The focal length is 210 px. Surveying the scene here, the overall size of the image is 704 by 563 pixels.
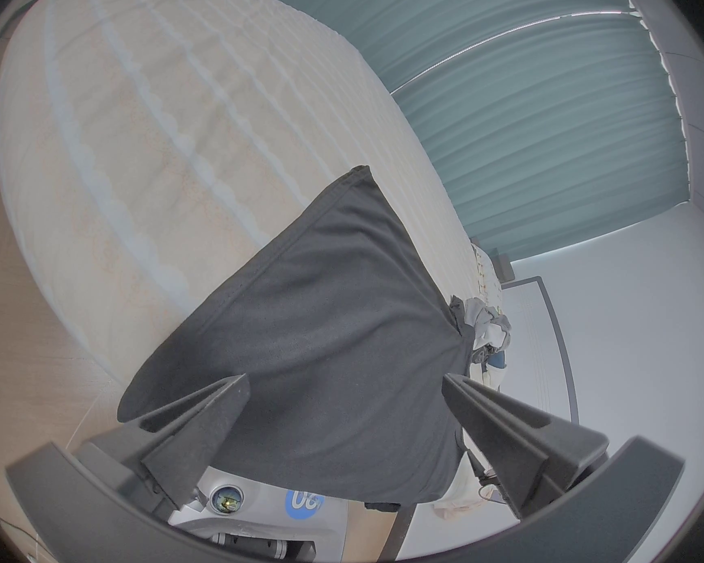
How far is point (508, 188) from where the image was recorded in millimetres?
1320

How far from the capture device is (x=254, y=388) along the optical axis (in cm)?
13.2

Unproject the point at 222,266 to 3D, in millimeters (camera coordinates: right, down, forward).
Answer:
(-92, -11, 135)

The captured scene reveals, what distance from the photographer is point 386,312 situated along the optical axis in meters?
0.281

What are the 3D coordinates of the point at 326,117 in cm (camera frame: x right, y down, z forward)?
(-4.2, -28.1, 30.3)

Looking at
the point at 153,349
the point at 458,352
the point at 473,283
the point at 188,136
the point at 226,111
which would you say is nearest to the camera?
the point at 153,349

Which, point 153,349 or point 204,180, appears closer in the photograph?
point 153,349

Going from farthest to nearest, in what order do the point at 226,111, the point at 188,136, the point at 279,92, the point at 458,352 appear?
the point at 458,352, the point at 279,92, the point at 226,111, the point at 188,136

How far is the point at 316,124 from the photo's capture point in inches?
10.84

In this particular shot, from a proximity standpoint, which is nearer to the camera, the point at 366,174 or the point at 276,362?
the point at 276,362

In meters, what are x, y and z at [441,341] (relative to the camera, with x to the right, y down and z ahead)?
(0.195, 0.129, 0.431)

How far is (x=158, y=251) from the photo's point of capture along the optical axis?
0.102 m

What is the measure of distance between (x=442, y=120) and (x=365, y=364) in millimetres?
1611

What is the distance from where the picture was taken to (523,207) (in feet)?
4.537

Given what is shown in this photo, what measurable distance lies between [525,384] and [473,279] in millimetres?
797

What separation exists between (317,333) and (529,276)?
2.182 meters

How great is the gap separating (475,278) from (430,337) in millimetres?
925

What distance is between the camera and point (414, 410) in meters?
0.287

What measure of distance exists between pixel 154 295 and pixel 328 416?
0.553ft

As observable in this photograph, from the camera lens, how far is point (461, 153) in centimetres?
126.4

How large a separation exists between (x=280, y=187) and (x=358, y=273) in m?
0.128

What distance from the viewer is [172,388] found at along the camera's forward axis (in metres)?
0.094

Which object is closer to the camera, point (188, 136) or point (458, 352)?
point (188, 136)
